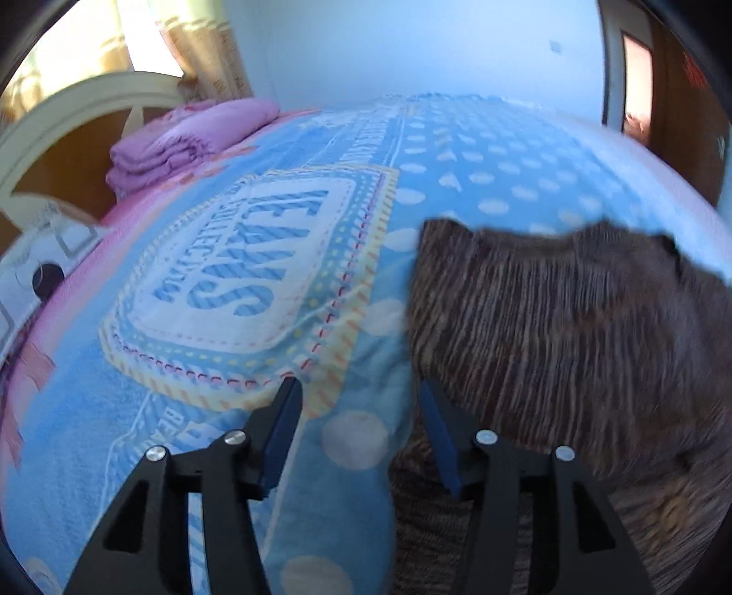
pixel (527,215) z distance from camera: 21.7 centimeters.
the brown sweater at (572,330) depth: 12.8 centimeters.
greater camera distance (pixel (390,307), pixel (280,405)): Pixel (390,307).
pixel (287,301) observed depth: 18.5 centimeters.
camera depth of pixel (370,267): 19.2 centimeters.
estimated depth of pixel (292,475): 10.9 centimeters.
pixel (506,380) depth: 12.0 centimeters.
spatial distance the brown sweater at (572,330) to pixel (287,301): 18.2 centimeters.
